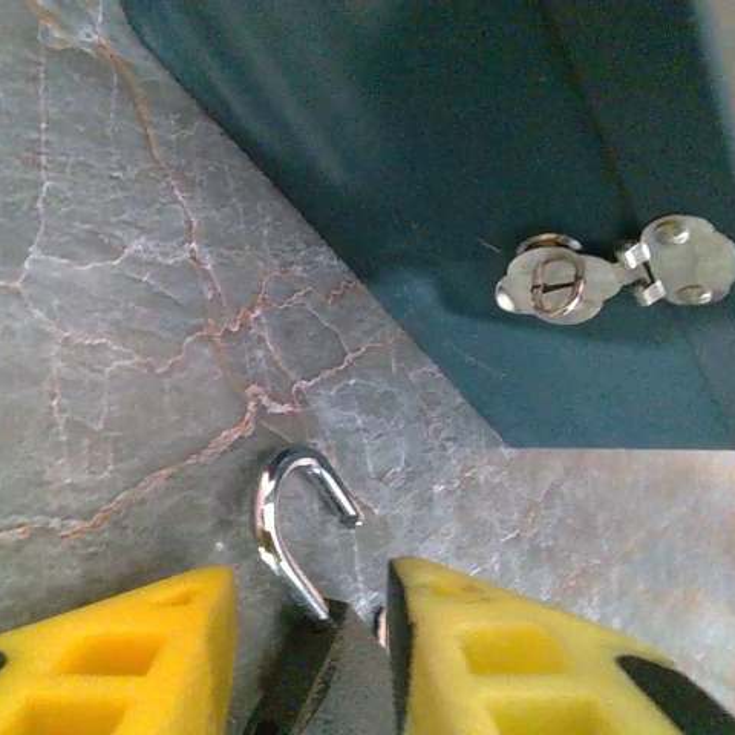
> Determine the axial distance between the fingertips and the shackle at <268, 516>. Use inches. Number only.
0.7
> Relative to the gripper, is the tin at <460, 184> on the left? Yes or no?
no
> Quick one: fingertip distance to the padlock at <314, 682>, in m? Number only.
0.022
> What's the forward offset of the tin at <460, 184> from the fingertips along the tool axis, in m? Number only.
0.036
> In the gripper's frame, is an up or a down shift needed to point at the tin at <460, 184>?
up
